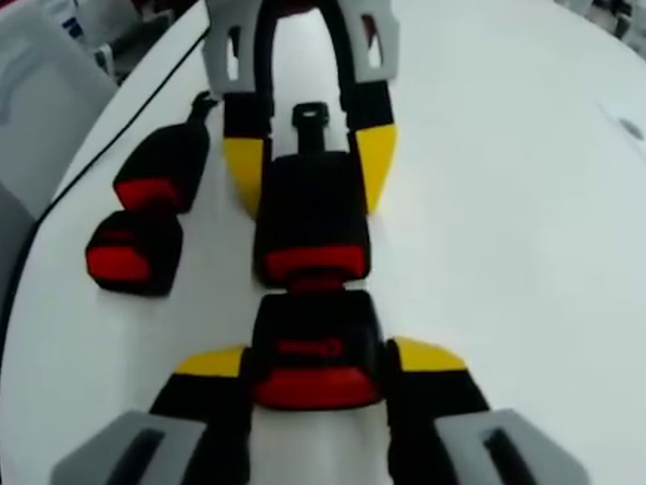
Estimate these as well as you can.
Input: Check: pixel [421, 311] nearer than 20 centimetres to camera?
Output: yes
